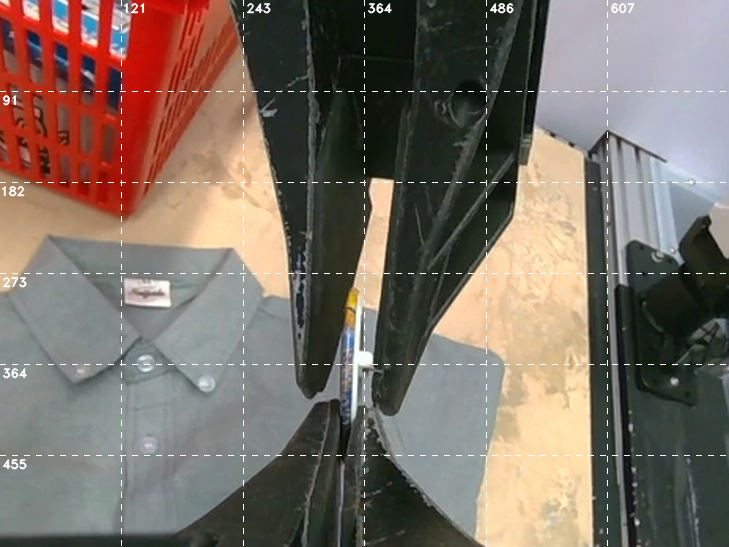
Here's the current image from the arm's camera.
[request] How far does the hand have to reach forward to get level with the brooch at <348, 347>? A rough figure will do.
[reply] 1 cm.
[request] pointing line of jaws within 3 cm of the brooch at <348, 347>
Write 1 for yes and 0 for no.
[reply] 1
